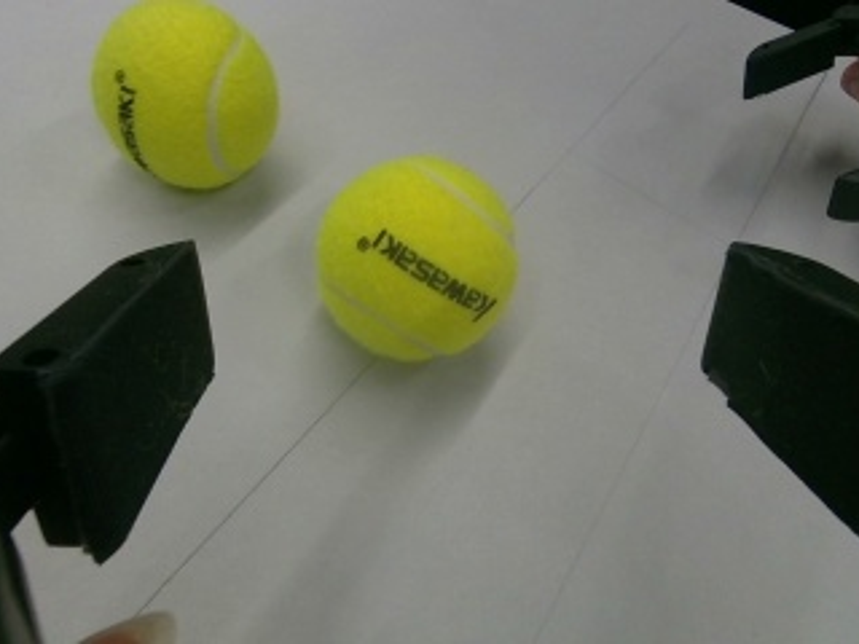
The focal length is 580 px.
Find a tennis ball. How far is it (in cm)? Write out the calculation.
Position in the image: (186, 95)
Edge pixels: (92, 93), (277, 93)
Size in pixels = 277 - 92 = 185 px
Real size ≈ 6.3 cm
Distance from the camera = focal length * real size / size in pixels = 580 * 6.3 / 185 = 19.8 cm
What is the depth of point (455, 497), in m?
0.186
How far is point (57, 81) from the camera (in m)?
0.260
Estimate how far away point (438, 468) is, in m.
0.190
